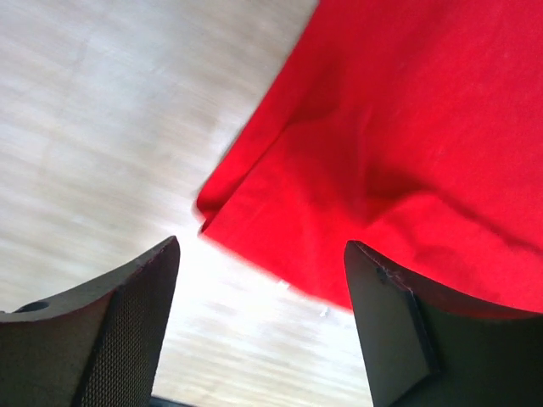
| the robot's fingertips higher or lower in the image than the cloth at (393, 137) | lower |
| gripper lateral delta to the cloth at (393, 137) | right by 7.0 cm |
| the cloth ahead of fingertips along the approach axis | 6.2 cm |
